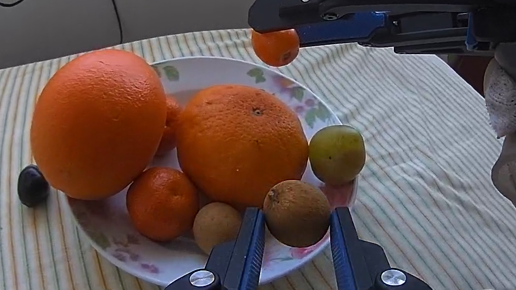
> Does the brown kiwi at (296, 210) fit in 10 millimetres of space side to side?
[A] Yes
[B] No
[B] No
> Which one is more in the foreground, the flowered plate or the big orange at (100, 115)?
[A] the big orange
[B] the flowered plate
[A] the big orange
